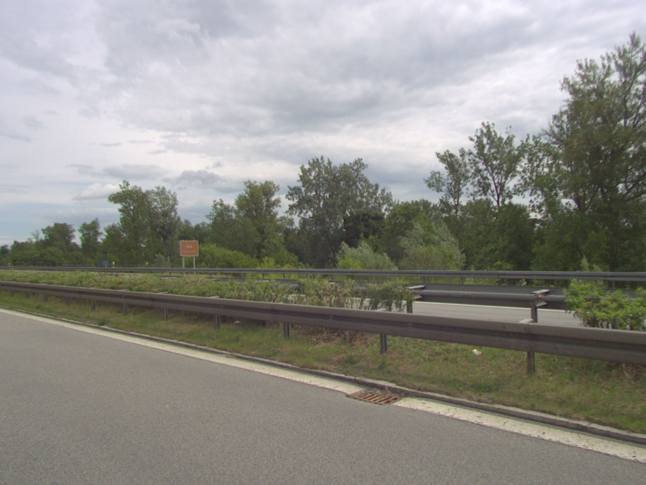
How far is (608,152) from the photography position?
38598 mm

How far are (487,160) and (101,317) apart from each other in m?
51.2

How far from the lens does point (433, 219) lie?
2648 inches

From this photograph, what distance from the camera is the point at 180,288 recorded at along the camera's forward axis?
10.8 meters

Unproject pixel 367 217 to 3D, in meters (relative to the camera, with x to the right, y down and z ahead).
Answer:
(5.92, -3.30, 63.64)

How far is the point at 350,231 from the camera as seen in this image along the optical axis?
208 feet

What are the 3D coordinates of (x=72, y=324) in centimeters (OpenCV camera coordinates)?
(-611, 195, 1150)

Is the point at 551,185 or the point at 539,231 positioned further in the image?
the point at 539,231

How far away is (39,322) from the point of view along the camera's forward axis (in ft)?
40.1

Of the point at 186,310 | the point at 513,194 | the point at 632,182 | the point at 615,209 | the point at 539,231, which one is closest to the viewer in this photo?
the point at 186,310

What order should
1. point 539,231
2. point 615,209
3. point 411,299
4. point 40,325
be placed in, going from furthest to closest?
point 539,231 → point 615,209 → point 40,325 → point 411,299

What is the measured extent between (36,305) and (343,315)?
12.5 meters

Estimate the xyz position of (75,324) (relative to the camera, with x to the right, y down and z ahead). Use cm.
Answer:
(-606, 196, 1154)

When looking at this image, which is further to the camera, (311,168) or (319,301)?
(311,168)

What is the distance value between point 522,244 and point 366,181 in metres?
26.4

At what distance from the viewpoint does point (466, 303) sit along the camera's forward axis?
7.36 m

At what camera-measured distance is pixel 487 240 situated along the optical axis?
6004 cm

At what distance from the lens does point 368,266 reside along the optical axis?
2971 cm

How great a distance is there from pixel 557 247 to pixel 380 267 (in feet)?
69.3

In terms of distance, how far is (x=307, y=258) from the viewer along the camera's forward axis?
72.4 metres

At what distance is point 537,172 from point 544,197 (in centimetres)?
582

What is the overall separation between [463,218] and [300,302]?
61045 mm

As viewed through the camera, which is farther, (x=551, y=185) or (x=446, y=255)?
(x=551, y=185)
